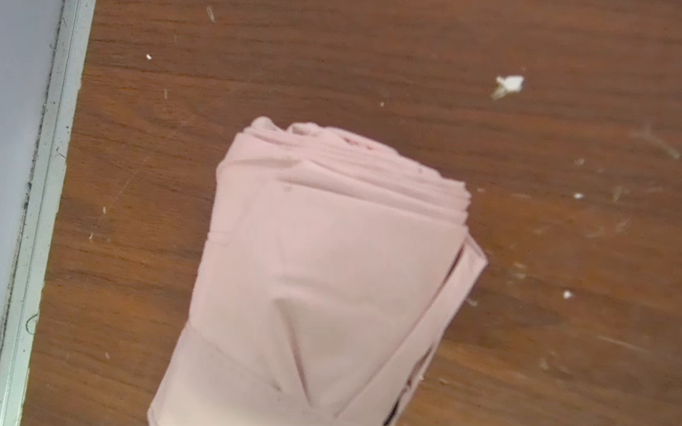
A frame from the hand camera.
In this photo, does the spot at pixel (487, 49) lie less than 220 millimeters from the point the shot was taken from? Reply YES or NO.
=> YES
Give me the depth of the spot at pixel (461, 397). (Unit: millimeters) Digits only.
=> 139
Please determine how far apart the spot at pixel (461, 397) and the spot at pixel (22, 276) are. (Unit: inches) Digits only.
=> 7.2
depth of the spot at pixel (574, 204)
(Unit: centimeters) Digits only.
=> 14.2
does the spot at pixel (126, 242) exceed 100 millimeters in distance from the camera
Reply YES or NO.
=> YES
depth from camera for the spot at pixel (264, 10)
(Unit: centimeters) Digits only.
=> 15.3
